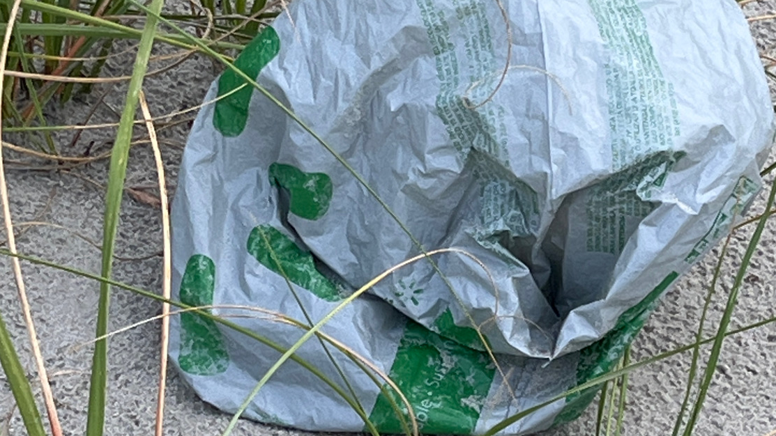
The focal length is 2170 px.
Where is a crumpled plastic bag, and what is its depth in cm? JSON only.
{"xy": [459, 181], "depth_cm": 106.3}
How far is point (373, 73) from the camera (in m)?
1.060
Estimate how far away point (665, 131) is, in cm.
101.5
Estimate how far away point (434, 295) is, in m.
1.069
